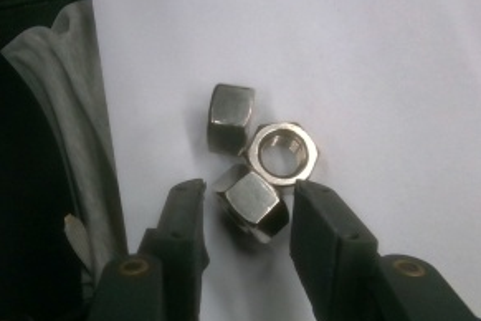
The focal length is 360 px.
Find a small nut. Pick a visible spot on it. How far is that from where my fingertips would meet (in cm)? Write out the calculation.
Where the fingertips would meet: at (244, 204), depth ≈ 11.2 cm
Small nut: at (278, 134), depth ≈ 11.4 cm
Forward = object depth − fingertip depth = 11.4 − 11.2 = 0.2 cm
Right of the fingertips ≈ 1.1 cm
Down from the fingertips ≈ -2.2 cm
Straight-line distance = √(forward² + right² + down²) = √(0.2² + 1.1² + (-2.2)²) = 2.5 cm
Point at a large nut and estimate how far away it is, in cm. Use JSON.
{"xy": [252, 202], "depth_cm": 10.2}
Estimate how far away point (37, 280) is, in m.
0.147
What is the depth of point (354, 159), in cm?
12.1
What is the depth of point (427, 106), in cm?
12.4
